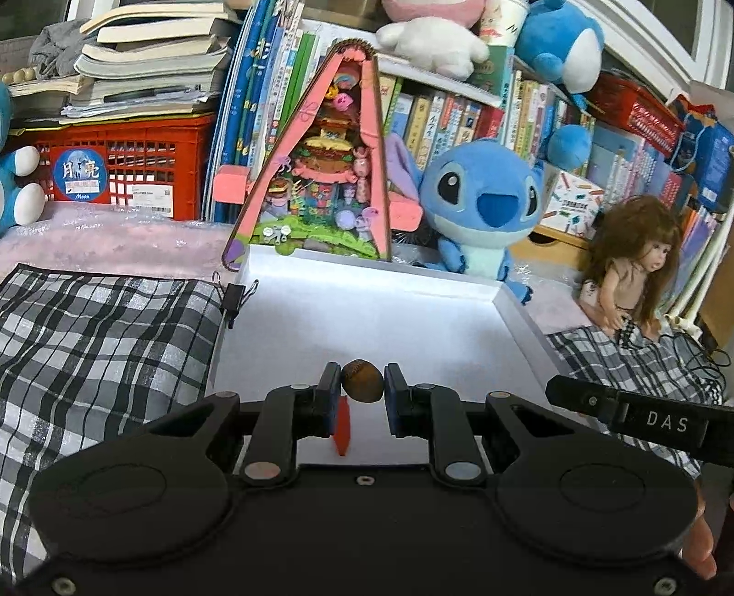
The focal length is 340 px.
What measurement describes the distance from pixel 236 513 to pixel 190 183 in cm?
39.9

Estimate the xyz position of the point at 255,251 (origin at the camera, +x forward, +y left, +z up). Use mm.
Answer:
(328, 108, 37)

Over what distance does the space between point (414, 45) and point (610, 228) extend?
407 mm

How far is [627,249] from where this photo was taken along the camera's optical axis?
42.2 cm

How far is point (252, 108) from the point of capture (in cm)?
34.2

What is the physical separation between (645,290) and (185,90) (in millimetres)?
729

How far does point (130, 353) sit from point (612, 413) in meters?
0.304

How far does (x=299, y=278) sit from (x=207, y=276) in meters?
0.094

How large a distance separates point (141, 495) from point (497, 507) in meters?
0.064

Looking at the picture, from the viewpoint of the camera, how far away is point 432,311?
0.357 metres

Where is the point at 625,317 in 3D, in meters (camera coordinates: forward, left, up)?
(0.456, -0.441, -0.048)

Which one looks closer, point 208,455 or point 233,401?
point 208,455

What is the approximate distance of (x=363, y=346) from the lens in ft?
0.956

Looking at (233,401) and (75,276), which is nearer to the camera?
(233,401)

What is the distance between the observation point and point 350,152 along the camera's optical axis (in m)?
0.310

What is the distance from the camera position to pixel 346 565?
0.037 meters

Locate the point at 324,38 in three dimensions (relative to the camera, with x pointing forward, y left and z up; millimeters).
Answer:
(327, 49, 299)

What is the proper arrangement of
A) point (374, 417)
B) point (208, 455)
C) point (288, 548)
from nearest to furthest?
point (288, 548) → point (208, 455) → point (374, 417)

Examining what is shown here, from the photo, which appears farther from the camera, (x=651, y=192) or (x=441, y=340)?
(x=651, y=192)

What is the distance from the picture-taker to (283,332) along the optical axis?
0.915 feet

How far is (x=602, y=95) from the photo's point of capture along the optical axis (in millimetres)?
459

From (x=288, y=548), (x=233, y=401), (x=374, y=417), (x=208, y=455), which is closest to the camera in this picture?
(x=288, y=548)

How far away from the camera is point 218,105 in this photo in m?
0.344
